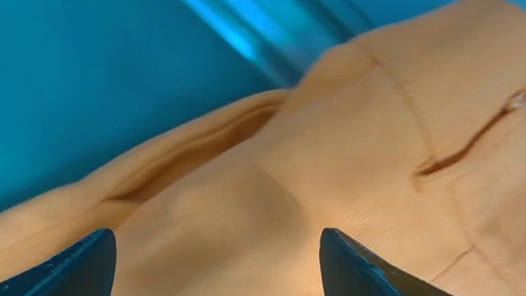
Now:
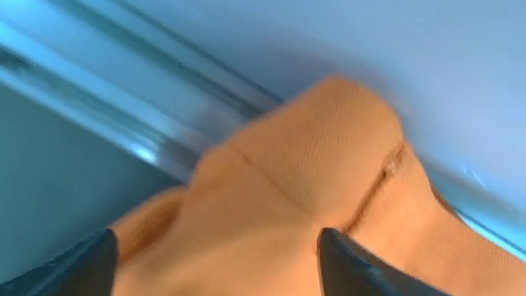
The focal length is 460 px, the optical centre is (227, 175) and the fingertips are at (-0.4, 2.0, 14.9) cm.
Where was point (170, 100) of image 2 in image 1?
[274, 4]
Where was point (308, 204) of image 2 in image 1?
[426, 120]
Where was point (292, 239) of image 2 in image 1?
[398, 155]
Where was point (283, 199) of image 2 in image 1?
[405, 108]
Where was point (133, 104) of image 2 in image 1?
out of view
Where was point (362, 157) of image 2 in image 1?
[495, 81]
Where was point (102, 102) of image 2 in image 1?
out of view
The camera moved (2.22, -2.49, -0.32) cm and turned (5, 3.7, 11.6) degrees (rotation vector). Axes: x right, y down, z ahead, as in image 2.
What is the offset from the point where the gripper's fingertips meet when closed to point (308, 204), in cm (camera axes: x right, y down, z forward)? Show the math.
In image 1: (426, 120)
Lens distortion: small
Without the rotation = (426, 120) rotated by (-5, -3.7, -11.6) degrees = (380, 126)
Parallax in y = 126 - 204 = -78 px
Pixels from centre = 126 - 175 = -49 px
Depth = (focal length * move down - pixels from centre * move ahead) / parallax = (460 * (-2.49) - (-49) * (-0.32)) / (-78) = (-1145.4 - 15.68) / (-78) = -1161.08 / (-78) = 14.9 cm
Right of the camera = (x - centre x) * depth / focal length = (308 - 227) * 14.9 / 460 = 2.6 cm
Down from the camera = (y - centre y) * depth / focal length = (204 - 175) * 14.9 / 460 = 0.9 cm
Offset = (right, down, depth) - fingertips = (2.6, 0.9, 14.9) - (-0.4, 2.0, 14.9) = (3.0, -1.1, 0.0) cm
Would the fingertips close on that exact spot? maybe
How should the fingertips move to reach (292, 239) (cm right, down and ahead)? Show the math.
In image 1: (398, 155)
Lens distortion: small
Without the rotation = (398, 155) rotated by (-5, -3.7, -11.6) degrees = (361, 165)
Parallax in y = 165 - 239 = -74 px
Pixels from centre = 165 - 175 = -10 px
Depth = (focal length * move down - pixels from centre * move ahead) / parallax = (460 * (-2.49) - (-10) * (-0.32)) / (-74) = (-1145.4 - 3.2) / (-74) = -1148.6 / (-74) = 15.5 cm
Right of the camera = (x - centre x) * depth / focal length = (292 - 227) * 15.5 / 460 = 2.2 cm
Down from the camera = (y - centre y) * depth / focal length = (239 - 175) * 15.5 / 460 = 2.2 cm
Offset = (right, down, depth) - fingertips = (2.2, 2.2, 15.5) - (-0.4, 2.0, 14.9) = (2.6, 0.2, 0.6) cm
Would the fingertips close on that exact spot? maybe
